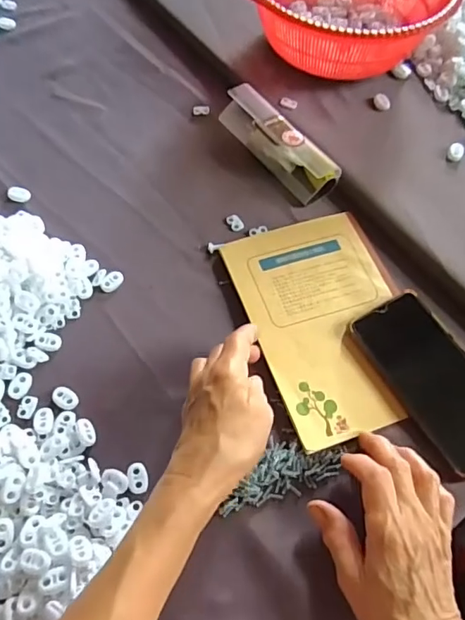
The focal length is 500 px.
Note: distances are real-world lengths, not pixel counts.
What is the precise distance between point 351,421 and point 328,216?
21.1cm

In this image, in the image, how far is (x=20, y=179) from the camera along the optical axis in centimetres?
52.1

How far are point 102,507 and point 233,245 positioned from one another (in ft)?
0.852

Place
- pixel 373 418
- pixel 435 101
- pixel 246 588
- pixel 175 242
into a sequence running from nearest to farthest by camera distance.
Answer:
pixel 246 588 < pixel 373 418 < pixel 175 242 < pixel 435 101

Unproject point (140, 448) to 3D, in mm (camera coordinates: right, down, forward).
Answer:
(-72, 109, 391)

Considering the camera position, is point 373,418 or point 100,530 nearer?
point 100,530

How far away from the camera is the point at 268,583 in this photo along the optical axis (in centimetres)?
34.9

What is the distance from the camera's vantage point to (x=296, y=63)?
588 mm

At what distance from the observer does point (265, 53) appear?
0.605 m

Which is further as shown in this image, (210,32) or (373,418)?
(210,32)

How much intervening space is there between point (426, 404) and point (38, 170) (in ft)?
1.703

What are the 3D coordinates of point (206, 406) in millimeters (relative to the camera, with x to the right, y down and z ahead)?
(-17, 63, 328)

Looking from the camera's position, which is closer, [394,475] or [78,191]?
[394,475]

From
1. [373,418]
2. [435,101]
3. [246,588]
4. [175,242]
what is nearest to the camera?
[246,588]

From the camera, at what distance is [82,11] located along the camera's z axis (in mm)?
667

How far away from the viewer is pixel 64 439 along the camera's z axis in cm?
39.1

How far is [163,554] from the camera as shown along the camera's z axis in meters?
0.278

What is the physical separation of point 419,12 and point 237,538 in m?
0.627

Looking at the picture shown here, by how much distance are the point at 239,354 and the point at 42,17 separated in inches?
22.73

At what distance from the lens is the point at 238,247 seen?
1.585ft

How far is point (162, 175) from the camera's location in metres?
0.530

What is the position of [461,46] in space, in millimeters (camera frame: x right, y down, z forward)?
(272, -314, 591)

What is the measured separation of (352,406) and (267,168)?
27.0cm
